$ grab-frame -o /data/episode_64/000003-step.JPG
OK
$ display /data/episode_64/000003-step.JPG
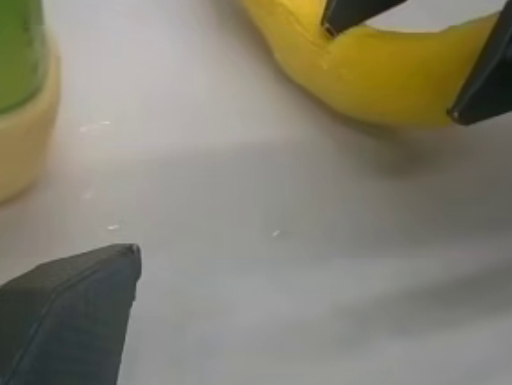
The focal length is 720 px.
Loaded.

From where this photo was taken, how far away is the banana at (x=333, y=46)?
23.2 centimeters.
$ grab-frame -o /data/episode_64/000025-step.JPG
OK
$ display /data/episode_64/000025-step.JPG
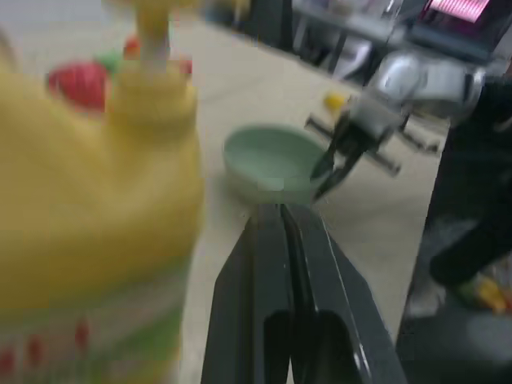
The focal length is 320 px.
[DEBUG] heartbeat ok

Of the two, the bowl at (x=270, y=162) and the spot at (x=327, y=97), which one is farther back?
The spot at (x=327, y=97).
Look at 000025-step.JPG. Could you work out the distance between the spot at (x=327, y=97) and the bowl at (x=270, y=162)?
29.4 centimeters.
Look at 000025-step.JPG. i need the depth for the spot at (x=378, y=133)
33.8 centimeters.
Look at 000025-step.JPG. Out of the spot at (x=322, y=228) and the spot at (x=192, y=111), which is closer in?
The spot at (x=322, y=228).
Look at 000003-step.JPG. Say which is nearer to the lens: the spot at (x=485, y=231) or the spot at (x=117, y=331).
The spot at (x=117, y=331).
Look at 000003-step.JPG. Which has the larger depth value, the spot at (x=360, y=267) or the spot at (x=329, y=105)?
The spot at (x=329, y=105).
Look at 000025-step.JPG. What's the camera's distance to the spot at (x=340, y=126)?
35.4 centimeters.
